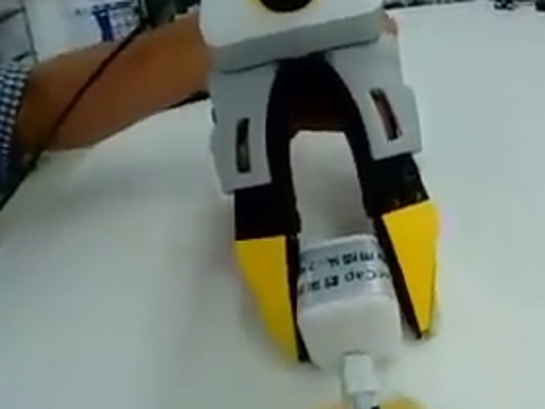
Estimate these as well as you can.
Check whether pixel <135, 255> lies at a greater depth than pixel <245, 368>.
yep
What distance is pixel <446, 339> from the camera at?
about 0.15 m
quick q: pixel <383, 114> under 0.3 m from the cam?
yep
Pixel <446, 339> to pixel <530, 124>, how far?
about 0.24 m
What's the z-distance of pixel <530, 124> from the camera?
about 0.29 m
